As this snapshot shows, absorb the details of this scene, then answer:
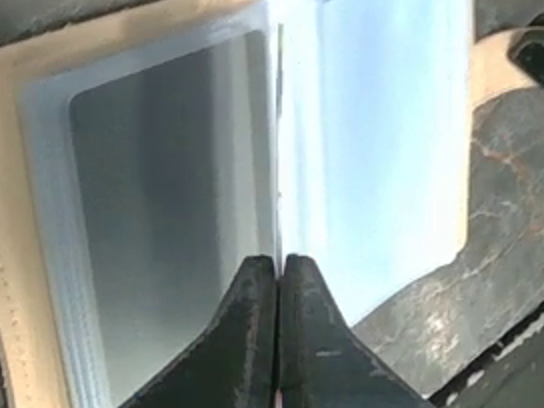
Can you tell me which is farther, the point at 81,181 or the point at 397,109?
the point at 397,109

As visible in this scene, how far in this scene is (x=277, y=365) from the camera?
98 mm

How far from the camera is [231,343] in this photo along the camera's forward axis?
0.10m

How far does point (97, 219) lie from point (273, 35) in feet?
0.19

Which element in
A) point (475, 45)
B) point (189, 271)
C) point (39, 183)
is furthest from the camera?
point (475, 45)

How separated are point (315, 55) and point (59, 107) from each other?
2.82 inches

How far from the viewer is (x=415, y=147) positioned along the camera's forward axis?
248 mm

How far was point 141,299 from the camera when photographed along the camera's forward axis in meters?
0.19

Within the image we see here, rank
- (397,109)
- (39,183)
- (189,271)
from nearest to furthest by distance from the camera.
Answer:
1. (39,183)
2. (189,271)
3. (397,109)

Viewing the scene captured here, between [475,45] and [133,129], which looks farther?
[475,45]

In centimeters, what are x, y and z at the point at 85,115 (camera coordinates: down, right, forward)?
(-1.7, -3.6, 16.6)

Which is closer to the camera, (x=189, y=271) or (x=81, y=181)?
(x=81, y=181)

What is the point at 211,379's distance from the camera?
0.09 m

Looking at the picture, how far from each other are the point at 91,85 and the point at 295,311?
0.235ft

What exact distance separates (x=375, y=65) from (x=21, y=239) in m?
0.10

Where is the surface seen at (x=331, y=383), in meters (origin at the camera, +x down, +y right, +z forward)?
(0.019, 0.006, 0.091)

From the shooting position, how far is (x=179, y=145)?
0.608ft

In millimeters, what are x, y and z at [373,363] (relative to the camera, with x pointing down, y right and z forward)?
(18, 11, 98)

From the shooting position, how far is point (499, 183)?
1.007 ft

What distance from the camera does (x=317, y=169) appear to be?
220 mm

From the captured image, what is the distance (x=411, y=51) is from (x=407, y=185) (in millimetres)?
39

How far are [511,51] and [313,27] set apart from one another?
0.10 meters

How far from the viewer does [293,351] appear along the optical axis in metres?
0.10
